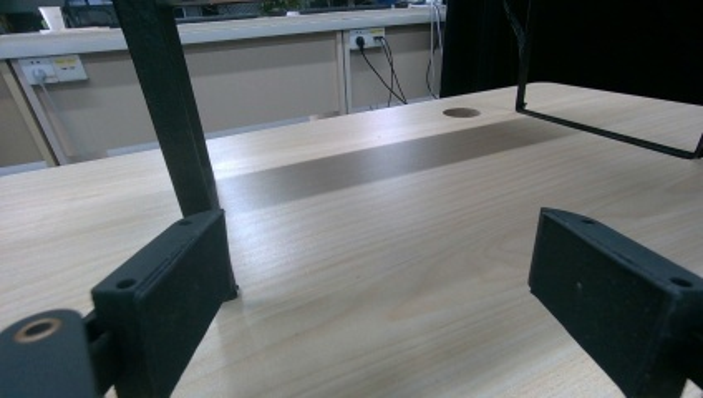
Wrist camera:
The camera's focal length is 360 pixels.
camera depth of the surface at [276, 83]:
129.1 centimeters.
est. distance the surface at [276, 83] to the surface at [294, 55]:
11.8 centimeters.
estimated depth of the surface at [247, 35]:
116.4 centimeters.
camera-to-surface at [25, 141] distance:
106.9 centimeters.
measured depth of the surface at [78, 48]:
103.0 centimeters.
the surface at [388, 97] camera range:
149.8 centimeters.
measured depth of the surface at [50, 60]:
102.0 centimeters.
the surface at [294, 55] distance from lens:
127.5 centimeters.
